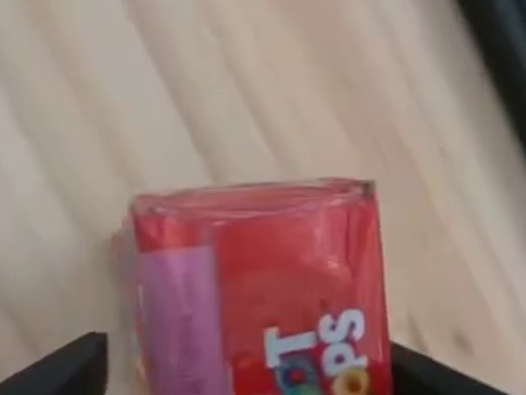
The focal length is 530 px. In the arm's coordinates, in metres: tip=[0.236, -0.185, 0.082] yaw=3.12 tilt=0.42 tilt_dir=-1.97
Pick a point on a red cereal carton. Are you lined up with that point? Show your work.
Red cereal carton: pixel (272, 373)
Going straight down, the gripper lands at: (246, 353)
Offset right in the image ≈ -0.001 m
Offset up in the image ≈ -0.001 m
Image right, in the arm's axes = (cos(yaw), sin(yaw)) = (cos(3.12), sin(3.12)) = (-1.000, 0.022)
Image up, in the arm's axes = (-sin(yaw), cos(yaw)) = (-0.022, -1.000)
Move = offset right × image right + offset up × image up = -0.001 × (-1.000, 0.022) + (-0.001) × (-0.022, -1.000) = (0.001, 0.001) m
New position = tip + move = (0.236, -0.185) + (0.001, 0.001) = (0.237, -0.184) m
Length of the move = √(0.001² + 0.001²) = 0.001 m
Lined up (within 0.02 m)? 0.001 < 0.02, so yes
